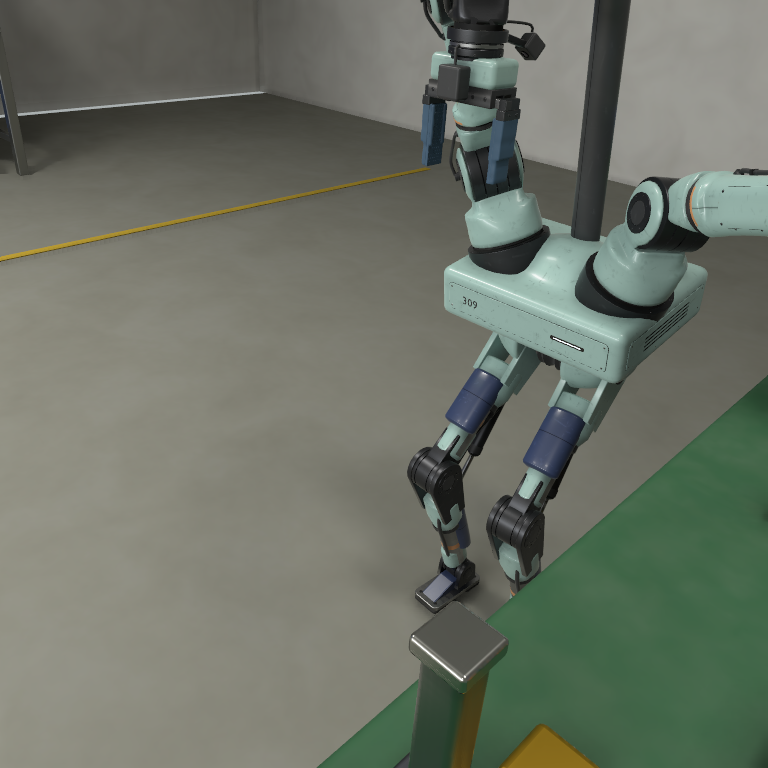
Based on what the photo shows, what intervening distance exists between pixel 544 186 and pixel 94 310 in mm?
3208

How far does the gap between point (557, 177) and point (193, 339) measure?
3373 mm

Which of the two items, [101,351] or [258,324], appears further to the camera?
[258,324]

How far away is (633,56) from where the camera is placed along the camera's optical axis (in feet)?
15.599

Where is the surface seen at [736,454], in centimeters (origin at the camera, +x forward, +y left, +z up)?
(77.3, -37.9, -7.6)

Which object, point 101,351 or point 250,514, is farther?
point 101,351

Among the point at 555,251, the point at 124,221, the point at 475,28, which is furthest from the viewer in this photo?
the point at 124,221

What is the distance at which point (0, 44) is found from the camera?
4.109 m

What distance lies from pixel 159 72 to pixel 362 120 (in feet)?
6.542

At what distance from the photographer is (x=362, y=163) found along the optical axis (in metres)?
5.193

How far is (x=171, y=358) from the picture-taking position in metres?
2.603

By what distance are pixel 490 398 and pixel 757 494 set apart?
0.718 meters

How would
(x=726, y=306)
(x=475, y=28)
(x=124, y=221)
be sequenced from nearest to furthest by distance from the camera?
(x=475, y=28) < (x=726, y=306) < (x=124, y=221)

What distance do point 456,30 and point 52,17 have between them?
252.77 inches

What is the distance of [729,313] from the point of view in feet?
10.561

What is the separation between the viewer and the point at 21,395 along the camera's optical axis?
234.1cm

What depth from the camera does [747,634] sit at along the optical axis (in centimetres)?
56.1

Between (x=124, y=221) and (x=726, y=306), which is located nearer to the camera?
(x=726, y=306)

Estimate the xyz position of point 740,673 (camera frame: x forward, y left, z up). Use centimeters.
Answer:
(52.9, -26.3, -21.3)

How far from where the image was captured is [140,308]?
115.91 inches

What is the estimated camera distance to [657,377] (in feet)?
8.770

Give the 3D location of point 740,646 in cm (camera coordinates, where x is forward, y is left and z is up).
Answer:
(55.1, -27.3, -20.1)

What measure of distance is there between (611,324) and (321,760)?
3.110 ft
